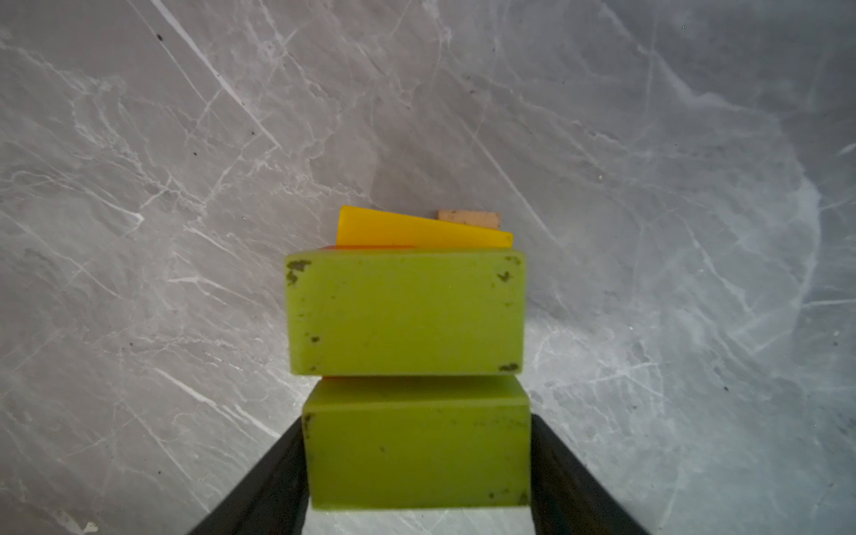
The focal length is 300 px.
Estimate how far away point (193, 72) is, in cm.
12.7
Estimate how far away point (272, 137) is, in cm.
12.9
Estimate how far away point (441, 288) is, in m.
0.075
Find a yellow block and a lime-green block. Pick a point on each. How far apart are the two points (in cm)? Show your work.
Yellow block: pixel (417, 232), depth ≈ 10.3 cm
Lime-green block: pixel (417, 449), depth ≈ 7.9 cm
Difference in the image plane ≈ 5.5 cm
Depth difference = 10.3 - 7.9 = 2.4 cm
Total distance = √(difference in the image plane² + depth difference²) = √(5.5² + 2.4²) = 6.0 cm
